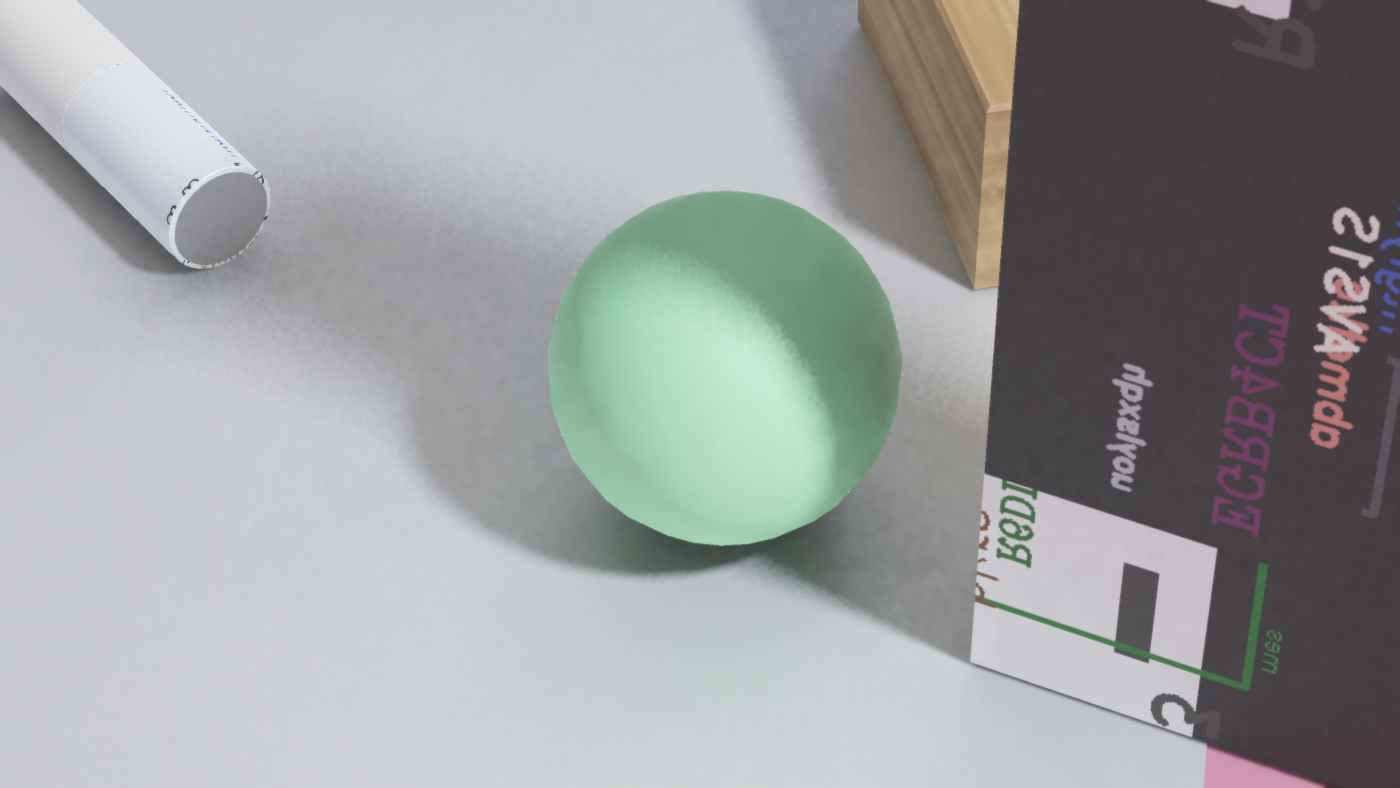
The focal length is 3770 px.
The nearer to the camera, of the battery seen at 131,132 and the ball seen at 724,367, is the ball.
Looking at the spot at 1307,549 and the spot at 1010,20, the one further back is the spot at 1010,20.
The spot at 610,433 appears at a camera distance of 0.59 m.
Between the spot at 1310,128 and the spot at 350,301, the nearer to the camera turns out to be the spot at 1310,128.
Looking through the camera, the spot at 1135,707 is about 0.59 m away.
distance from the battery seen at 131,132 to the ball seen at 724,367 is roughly 0.14 m
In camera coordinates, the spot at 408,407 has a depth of 0.64 m.
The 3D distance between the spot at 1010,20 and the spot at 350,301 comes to 0.12 m.
